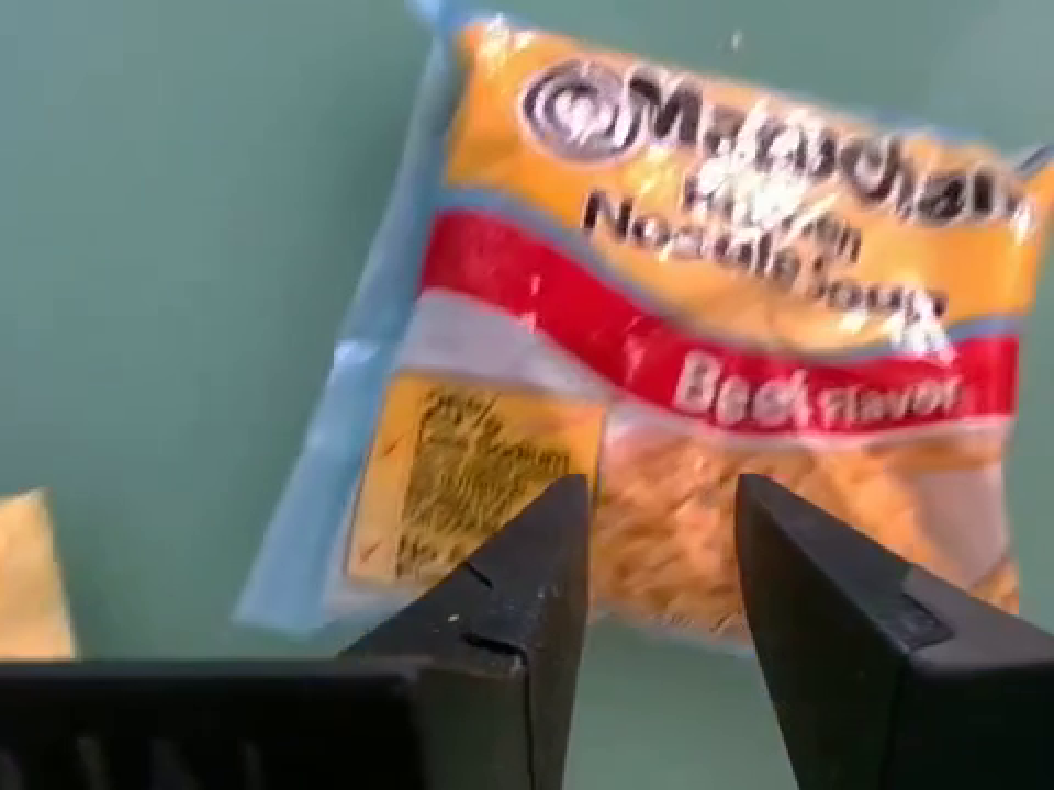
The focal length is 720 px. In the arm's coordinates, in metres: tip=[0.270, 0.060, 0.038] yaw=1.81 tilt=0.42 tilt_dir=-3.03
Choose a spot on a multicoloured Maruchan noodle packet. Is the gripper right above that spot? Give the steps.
Multicoloured Maruchan noodle packet: pixel (725, 264)
Where the gripper would land: (670, 510)
Gap right in the picture ≈ 0.009 m
Gap up in the picture ≈ 0.042 m
Picture right, in the arm's axes = (cos(yaw), sin(yaw)) = (cos(1.81), sin(1.81)) = (-0.237, 0.972)
Picture up, in the arm's axes = (-sin(yaw), cos(yaw)) = (-0.972, -0.237)
Move = gap right * picture right + gap up * picture up = 0.009 * (-0.237, 0.972) + 0.042 * (-0.972, -0.237) = (-0.043, -0.001) m
Goal = tip + move = (0.270, 0.060) + (-0.043, -0.001) = (0.227, 0.059) m
Length of the move = sqrt((-0.043)^2 + (-0.001)^2) = 0.043 m
Lined up (within 0.02 m)? 0.043 >= 0.02, so no
